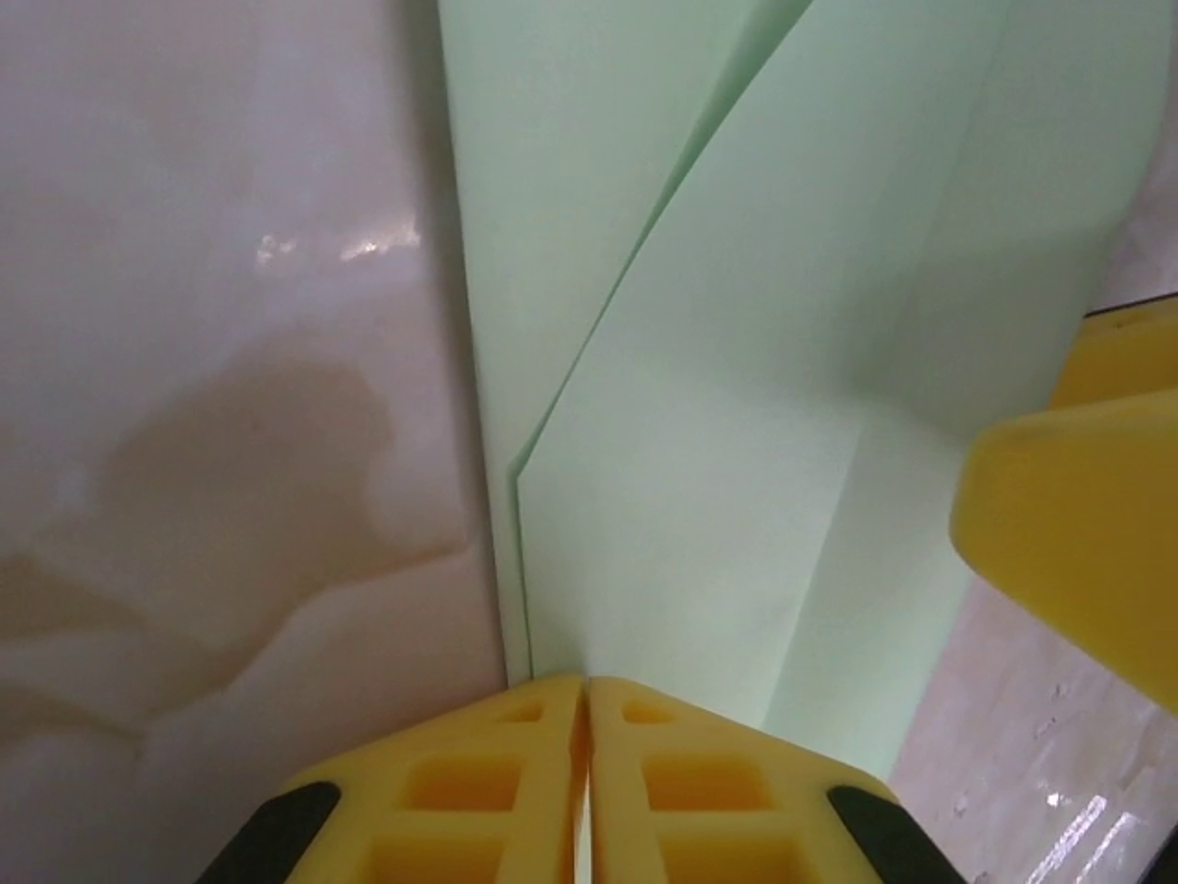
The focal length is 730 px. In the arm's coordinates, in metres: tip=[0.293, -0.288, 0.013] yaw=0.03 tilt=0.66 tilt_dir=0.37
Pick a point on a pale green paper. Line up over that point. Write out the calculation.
Pale green paper: pixel (860, 284)
Where the gripper would land: (575, 706)
Gap right in the image ~ 0.052 m
Gap up in the image ~ 0.053 m
Image right, in the arm's axes = (cos(yaw), sin(yaw)) = (cos(0.03), sin(0.03)) = (1.000, 0.030)
Image up, in the arm's axes = (-sin(yaw), cos(yaw)) = (-0.030, 1.000)
Move = gap right * image right + gap up * image up = 0.052 * (1.000, 0.030) + 0.053 * (-0.030, 1.000) = (0.050, 0.055) m
Target = tip + move = (0.293, -0.288) + (0.050, 0.055) = (0.343, -0.233) m
Length of the move = sqrt(0.050**2 + 0.055**2) = 0.074 m
Already lined up (within 0.02 m)? 0.074 >= 0.02, so no
